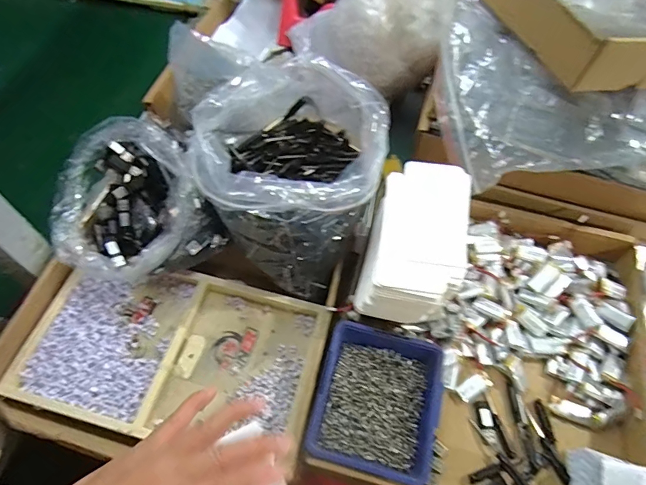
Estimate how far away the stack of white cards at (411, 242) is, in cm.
49.5
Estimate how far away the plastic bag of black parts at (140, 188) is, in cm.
53.2
